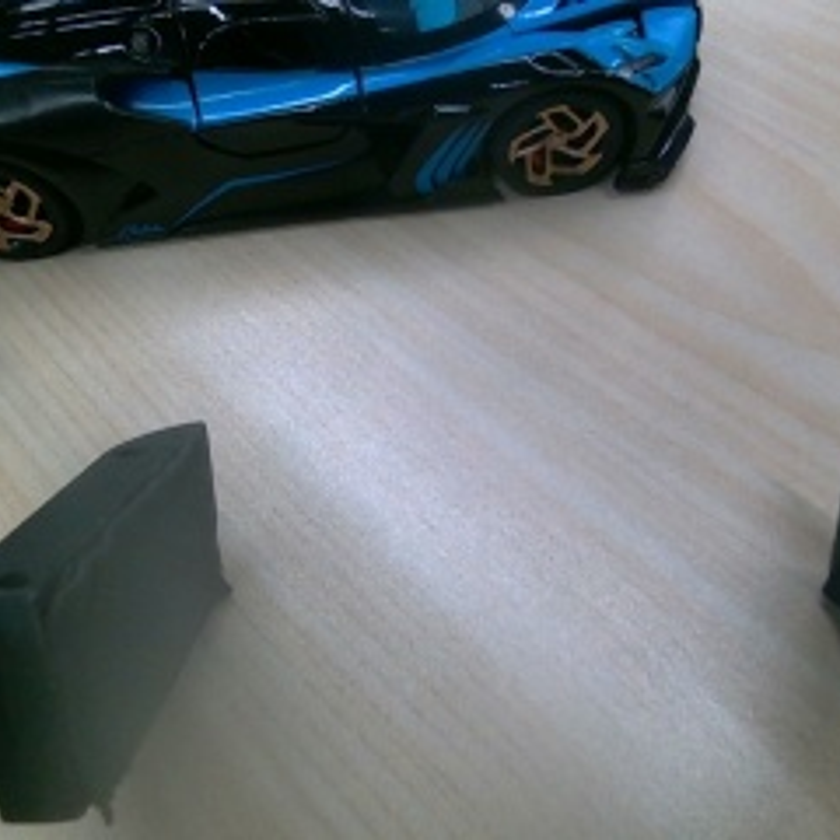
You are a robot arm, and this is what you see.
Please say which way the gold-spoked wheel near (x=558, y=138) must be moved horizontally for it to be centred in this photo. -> left
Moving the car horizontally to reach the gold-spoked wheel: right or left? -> right
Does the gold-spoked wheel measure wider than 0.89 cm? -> yes
